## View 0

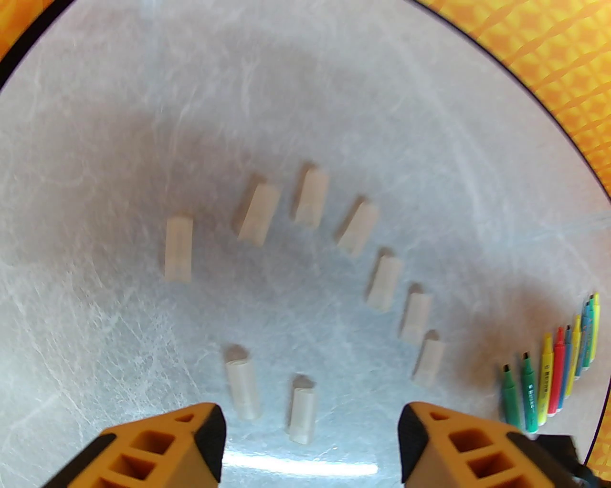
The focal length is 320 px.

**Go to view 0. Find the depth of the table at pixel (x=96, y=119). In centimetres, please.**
16.5 centimeters.

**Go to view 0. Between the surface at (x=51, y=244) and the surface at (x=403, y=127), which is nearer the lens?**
The surface at (x=51, y=244).

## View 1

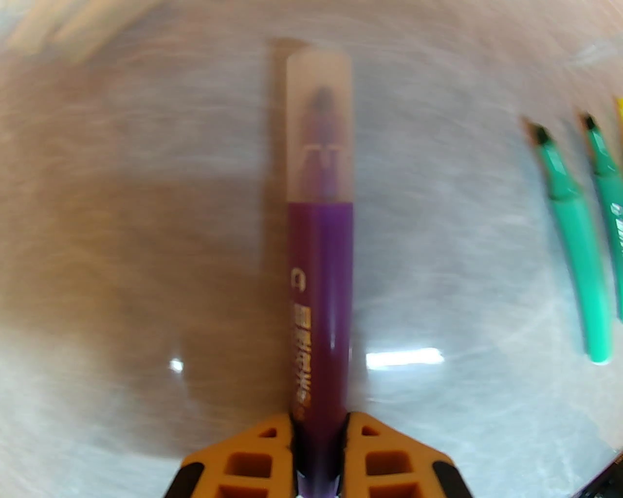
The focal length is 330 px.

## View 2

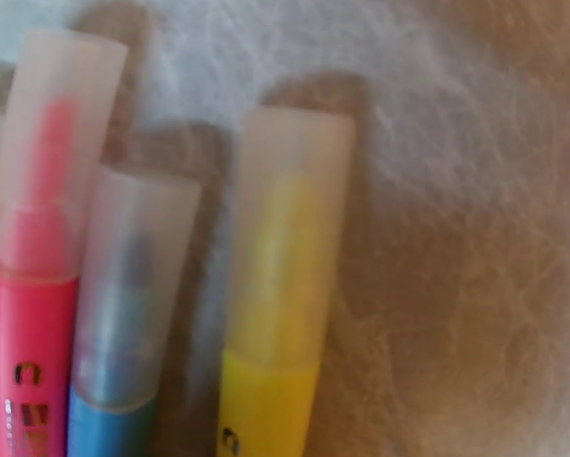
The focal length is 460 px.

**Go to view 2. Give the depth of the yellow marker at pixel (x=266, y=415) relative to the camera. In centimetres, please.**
6.6 centimeters.

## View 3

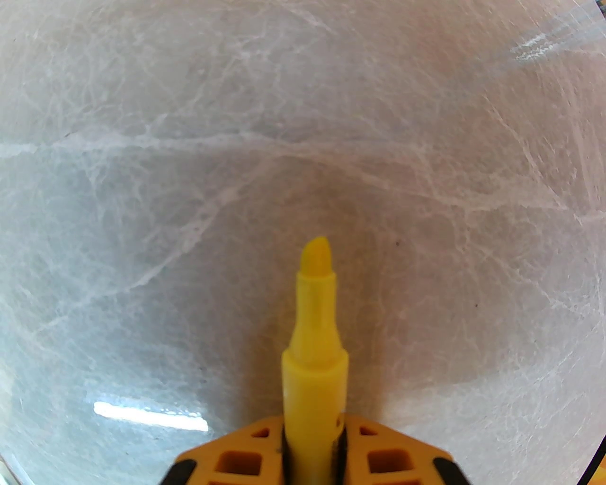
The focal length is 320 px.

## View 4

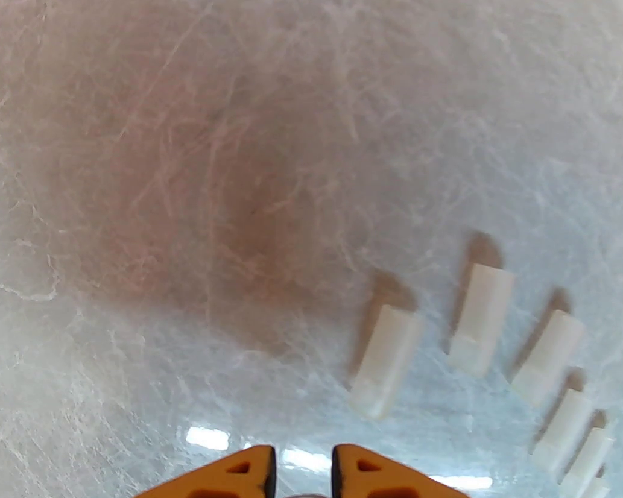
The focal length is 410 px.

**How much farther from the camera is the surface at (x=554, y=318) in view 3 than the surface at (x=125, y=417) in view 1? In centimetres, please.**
2.2 centimeters.

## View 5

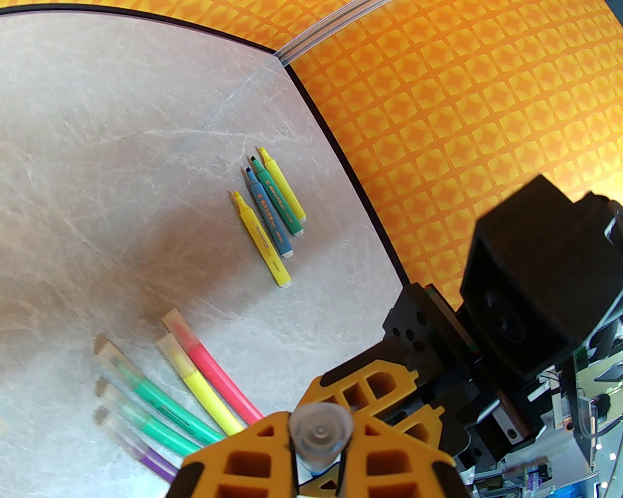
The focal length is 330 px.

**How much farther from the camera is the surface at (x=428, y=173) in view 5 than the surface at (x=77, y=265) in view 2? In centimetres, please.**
62.2 centimeters.

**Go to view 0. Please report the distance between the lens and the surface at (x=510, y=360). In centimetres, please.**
26.0 centimeters.

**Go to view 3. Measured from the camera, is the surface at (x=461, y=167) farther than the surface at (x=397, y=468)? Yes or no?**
Yes.

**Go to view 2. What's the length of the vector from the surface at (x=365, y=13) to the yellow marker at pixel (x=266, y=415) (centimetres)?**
6.4 centimeters.

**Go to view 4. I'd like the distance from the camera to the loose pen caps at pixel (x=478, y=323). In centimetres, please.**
13.3 centimeters.

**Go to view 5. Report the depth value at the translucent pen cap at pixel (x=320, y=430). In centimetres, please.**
7.0 centimeters.

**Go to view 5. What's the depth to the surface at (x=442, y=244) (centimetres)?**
72.8 centimeters.

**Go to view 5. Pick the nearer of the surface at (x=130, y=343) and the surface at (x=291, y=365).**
The surface at (x=130, y=343).

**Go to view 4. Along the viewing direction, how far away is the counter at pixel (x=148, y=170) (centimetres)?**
12.5 centimeters.

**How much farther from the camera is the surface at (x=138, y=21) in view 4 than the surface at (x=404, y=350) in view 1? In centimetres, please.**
2.8 centimeters.

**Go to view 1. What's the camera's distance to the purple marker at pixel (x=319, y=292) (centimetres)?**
7.2 centimeters.

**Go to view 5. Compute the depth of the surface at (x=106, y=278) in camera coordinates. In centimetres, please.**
21.1 centimeters.

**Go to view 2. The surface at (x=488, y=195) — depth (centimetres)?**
7.3 centimeters.

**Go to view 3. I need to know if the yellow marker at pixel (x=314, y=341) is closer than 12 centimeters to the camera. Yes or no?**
Yes.

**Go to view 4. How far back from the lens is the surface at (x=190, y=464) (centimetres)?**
13.4 centimeters.

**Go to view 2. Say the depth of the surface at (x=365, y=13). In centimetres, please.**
6.6 centimeters.

